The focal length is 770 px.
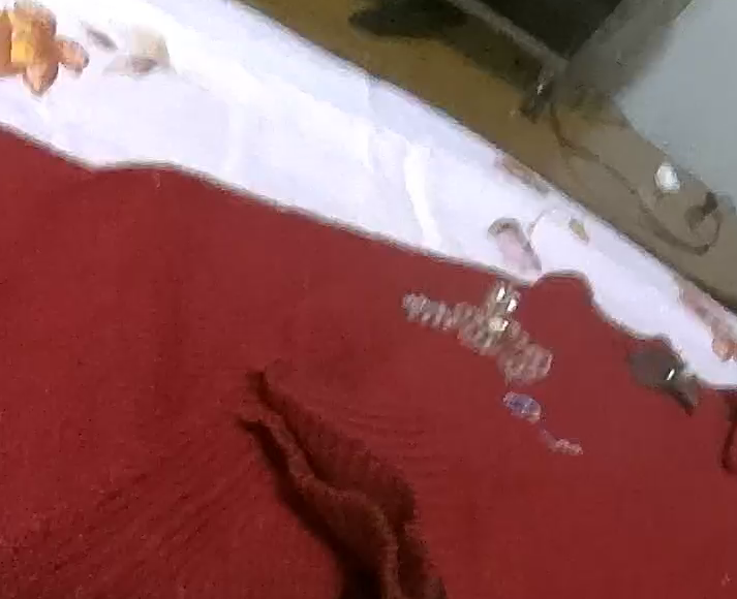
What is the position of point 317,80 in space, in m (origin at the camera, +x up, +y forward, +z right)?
(0.099, 0.339, -0.023)

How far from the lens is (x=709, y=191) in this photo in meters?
1.093

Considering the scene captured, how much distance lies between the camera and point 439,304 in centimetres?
25.6

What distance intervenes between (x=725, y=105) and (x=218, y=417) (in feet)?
3.828

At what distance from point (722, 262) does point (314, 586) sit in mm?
911

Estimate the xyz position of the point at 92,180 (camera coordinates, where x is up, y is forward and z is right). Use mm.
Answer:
(34, 199, -74)

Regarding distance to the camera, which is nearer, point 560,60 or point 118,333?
point 118,333

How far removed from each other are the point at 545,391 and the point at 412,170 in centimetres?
11.7

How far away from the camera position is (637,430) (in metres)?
0.277

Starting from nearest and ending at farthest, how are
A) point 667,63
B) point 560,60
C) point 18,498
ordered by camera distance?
point 18,498 → point 560,60 → point 667,63

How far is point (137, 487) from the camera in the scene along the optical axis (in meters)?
0.142

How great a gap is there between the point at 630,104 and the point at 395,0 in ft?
1.647

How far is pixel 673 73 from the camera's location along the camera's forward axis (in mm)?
1093

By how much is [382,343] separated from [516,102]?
68.5 cm

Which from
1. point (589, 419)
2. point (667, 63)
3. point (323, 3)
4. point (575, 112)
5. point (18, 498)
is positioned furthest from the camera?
point (667, 63)

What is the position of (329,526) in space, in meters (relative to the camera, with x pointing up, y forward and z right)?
(-0.047, 0.158, -0.008)

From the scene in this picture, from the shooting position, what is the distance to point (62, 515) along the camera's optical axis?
12.8 cm

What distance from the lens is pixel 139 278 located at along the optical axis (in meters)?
0.182

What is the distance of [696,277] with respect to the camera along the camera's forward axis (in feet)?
2.704

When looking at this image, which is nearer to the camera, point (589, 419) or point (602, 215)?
point (589, 419)

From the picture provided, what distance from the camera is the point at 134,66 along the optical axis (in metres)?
0.258

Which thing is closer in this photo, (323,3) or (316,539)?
(316,539)

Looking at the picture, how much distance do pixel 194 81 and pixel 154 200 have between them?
87 mm
